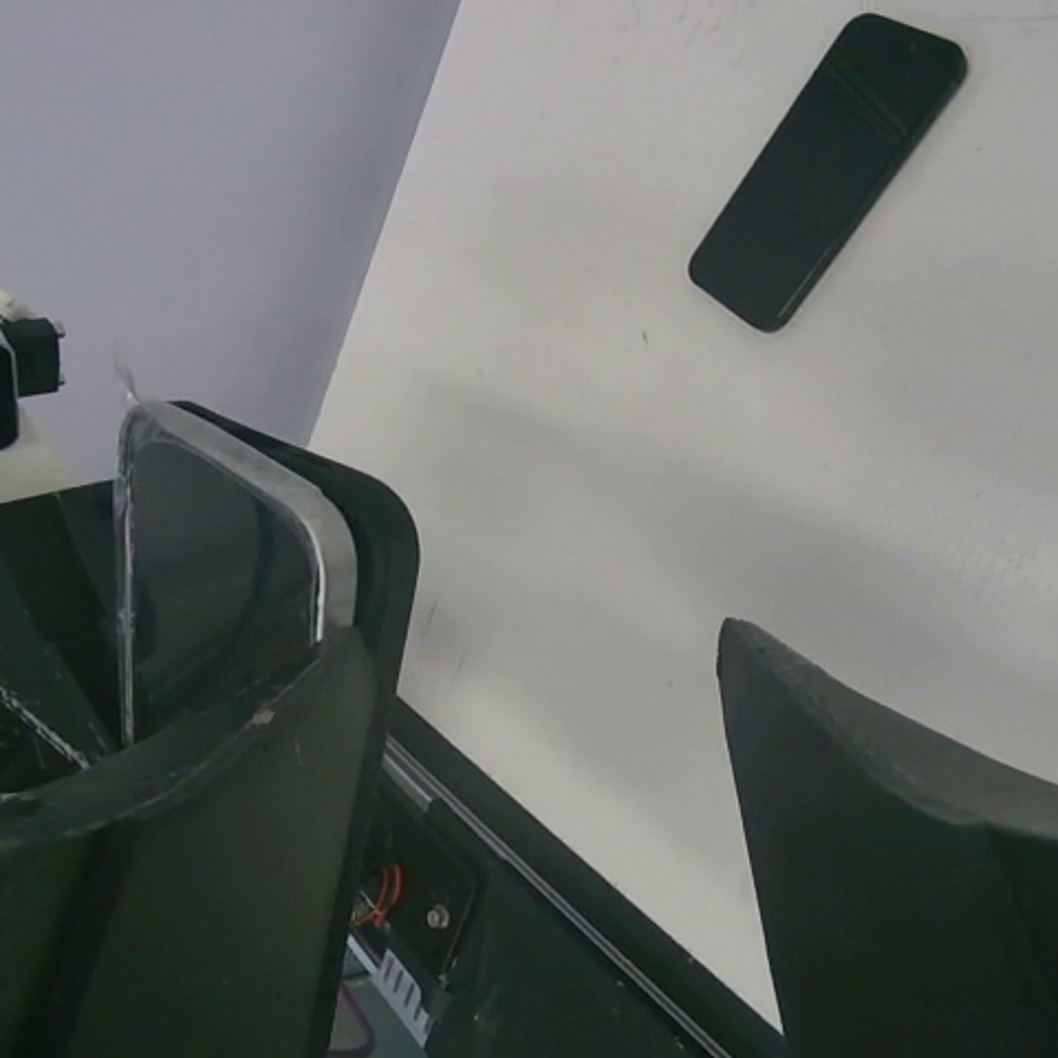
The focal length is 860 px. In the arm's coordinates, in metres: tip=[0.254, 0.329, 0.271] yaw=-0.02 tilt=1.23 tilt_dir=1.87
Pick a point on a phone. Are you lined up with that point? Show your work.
Phone: at (889, 76)
Going straight down, the gripper lands at: (981, 691)
Offset right in the picture ≈ -0.007 m
Offset up in the picture ≈ 0.281 m
Picture right, in the arm's axes = (cos(yaw), sin(yaw)) = (cos(-0.02), sin(-0.02)) = (1.000, -0.020)
Picture up, in the arm's axes = (-sin(yaw), cos(yaw)) = (0.020, 1.000)
Move = offset right * picture right + offset up * picture up = -0.007 * (1.000, -0.020) + 0.281 * (0.020, 1.000) = (-0.001, 0.281) m
Goal = tip + move = (0.254, 0.329) + (-0.001, 0.281) = (0.253, 0.610) m
Distance to move = sqrt((-0.001)^2 + 0.281^2) = 0.281 m
Lined up (within 0.02 m)? 0.281 >= 0.02, so no
